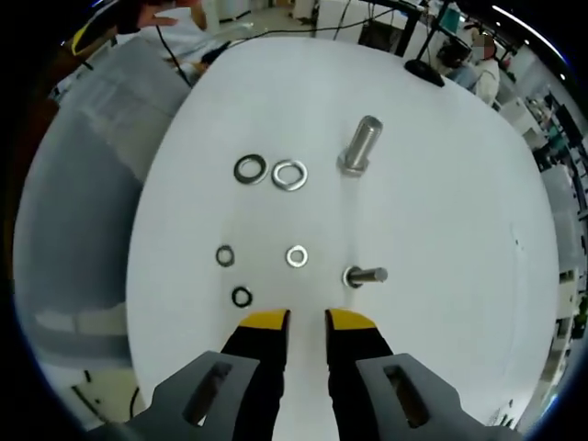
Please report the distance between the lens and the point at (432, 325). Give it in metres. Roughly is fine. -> around 0.15 metres
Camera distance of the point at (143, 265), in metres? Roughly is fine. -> around 0.15 metres
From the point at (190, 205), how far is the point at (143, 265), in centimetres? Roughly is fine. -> around 9 centimetres
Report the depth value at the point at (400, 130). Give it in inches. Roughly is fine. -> around 8 inches
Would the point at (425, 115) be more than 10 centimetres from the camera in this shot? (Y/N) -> Y
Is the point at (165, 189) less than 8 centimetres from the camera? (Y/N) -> N
